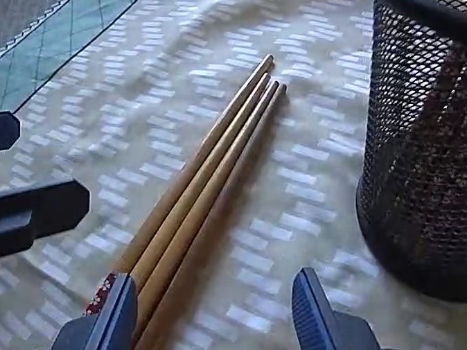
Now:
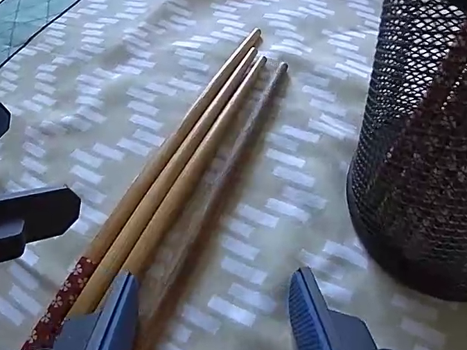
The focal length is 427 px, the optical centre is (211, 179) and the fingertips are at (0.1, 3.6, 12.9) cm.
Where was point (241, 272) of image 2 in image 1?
[257, 283]
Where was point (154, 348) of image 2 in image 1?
out of view
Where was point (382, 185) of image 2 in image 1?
[387, 196]
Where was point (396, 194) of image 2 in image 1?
[401, 204]
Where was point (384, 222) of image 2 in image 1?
[391, 231]
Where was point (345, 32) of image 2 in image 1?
[353, 53]
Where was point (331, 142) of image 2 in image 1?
[340, 159]
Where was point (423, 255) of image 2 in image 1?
[428, 260]
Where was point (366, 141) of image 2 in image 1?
[370, 157]
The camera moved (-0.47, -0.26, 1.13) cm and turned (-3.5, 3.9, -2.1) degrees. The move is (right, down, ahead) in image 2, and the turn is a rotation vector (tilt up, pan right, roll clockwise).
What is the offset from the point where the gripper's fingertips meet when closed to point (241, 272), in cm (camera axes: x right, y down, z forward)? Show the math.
Match in image 1: (257, 283)
Lens distortion: small
Corrected for the turn = (257, 283) rotated by (3.5, -3.9, 2.1) degrees = (224, 256)
Shift in x = 224 - 241 = -17 px
Pixels from centre = 224 - 211 = 13 px
Depth = (focal length * move right - pixels from centre * move ahead) / shift = (427 * (-0.47) - 13 * 1.13) / (-17) = (-200.69 - 14.69) / (-17) = -215.38 / (-17) = 12.7 cm
Right of the camera = (x - centre x) * depth / focal length = (241 - 211) * 12.7 / 427 = 0.9 cm
Down from the camera = (y - centre y) * depth / focal length = (272 - 179) * 12.7 / 427 = 2.8 cm
From the fingertips = (right, down, depth) - fingertips = (0.9, 2.8, 12.7) - (0.1, 3.6, 12.9) = (0.8, -0.8, -0.2) cm
Is that point where the fingertips would close? yes
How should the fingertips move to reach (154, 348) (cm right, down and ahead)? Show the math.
Match in image 1: out of view, so can't triangulate
Estimated depth ~ 12.3 cm
Right of the camera ~ -1.8 cm
Down from the camera ~ 5.2 cm
From the fingertips = (right, down, depth) - fingertips = (-1.8, 5.2, 12.3) - (0.1, 3.6, 12.9) = (-1.9, 1.6, -0.6) cm
Is that point where the fingertips would close? maybe
